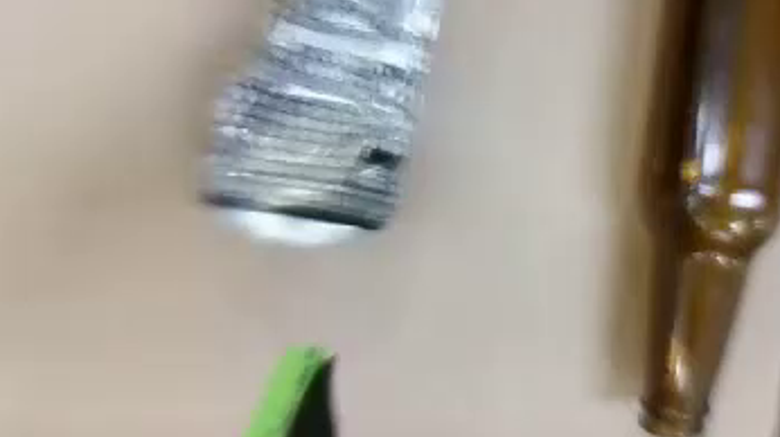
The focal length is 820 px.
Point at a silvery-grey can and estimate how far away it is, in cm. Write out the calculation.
Pixel: (314, 125)
Edges: (268, 30), (427, 72)
Span in pixels = sqrt((427 - 268)^2 + (72 - 30)^2) = 164 px
Real span: about 4.6 cm
Distance from the camera = focal length * real span / span in pixels = 820 * 4.6 / 164 = 23.0 cm
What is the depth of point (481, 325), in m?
0.29
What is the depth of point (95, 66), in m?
0.23
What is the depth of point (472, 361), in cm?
28.7
